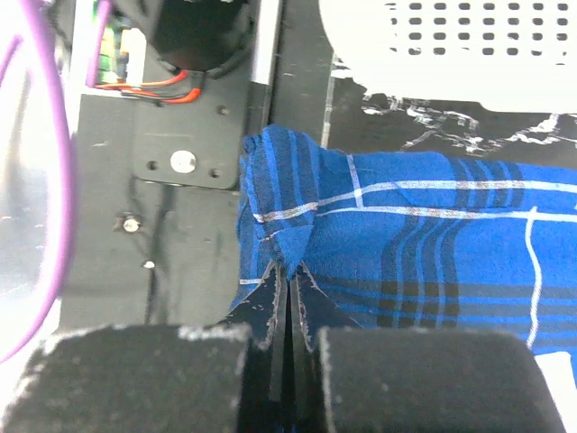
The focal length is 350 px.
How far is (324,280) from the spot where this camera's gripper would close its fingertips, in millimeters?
52

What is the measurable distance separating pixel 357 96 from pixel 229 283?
0.495ft

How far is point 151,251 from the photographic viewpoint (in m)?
0.234

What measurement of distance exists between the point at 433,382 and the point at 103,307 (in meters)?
0.251

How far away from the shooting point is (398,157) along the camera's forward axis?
0.209m

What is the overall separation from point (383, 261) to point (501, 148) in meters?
0.119

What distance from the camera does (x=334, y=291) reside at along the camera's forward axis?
19.6cm

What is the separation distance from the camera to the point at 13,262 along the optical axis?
0.234 meters

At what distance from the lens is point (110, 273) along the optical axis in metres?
0.234

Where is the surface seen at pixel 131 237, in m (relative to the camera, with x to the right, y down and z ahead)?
(-0.107, 0.011, 0.233)

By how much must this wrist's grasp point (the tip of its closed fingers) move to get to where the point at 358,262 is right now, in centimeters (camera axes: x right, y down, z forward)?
(3.9, 0.5, 5.0)

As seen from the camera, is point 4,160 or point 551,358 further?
point 4,160

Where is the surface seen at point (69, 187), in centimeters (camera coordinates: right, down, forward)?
(-6.7, -1.0, 10.5)

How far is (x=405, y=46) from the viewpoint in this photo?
0.744 feet

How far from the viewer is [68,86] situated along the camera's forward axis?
230 mm

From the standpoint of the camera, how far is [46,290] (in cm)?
11.5

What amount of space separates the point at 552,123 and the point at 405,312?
0.166 meters

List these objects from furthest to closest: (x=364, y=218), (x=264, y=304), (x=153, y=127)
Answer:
(x=153, y=127), (x=364, y=218), (x=264, y=304)

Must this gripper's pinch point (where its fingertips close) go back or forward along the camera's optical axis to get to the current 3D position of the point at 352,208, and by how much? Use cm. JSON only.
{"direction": "forward", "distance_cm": 5.0}

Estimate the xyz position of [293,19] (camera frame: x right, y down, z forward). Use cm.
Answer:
(0.1, -13.4, 23.3)

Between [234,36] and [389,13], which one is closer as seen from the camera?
[234,36]

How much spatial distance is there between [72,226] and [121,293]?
0.141 meters

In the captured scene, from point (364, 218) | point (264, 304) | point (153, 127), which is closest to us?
point (264, 304)

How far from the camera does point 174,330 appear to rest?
1.36 inches

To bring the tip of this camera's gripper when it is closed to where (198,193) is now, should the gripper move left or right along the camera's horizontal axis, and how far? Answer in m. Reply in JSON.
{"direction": "left", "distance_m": 0.060}

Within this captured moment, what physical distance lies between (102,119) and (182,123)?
0.055m
